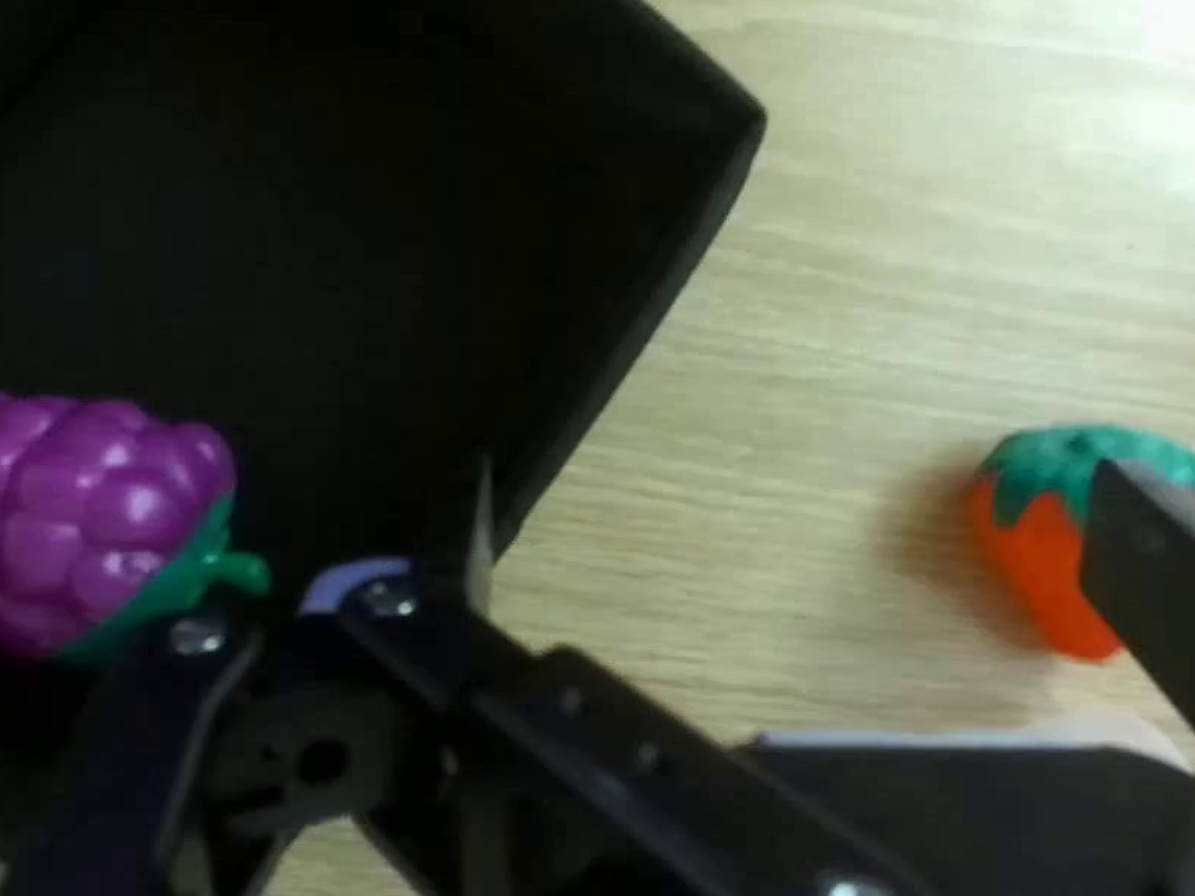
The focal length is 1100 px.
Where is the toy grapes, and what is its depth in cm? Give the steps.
Location: (15, 513)
Opposite edges: (10, 395), (55, 656)
Size in pixels = √((55 - 10)² + (656 - 395)²) = 265 px
Physical size ≈ 4.5 cm
Distance = focal length × physical size / size in pixels = 1100 × 4.5 / 265 = 18.7 cm
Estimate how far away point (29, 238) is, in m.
0.223
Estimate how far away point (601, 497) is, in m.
0.236
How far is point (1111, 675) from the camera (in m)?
0.247
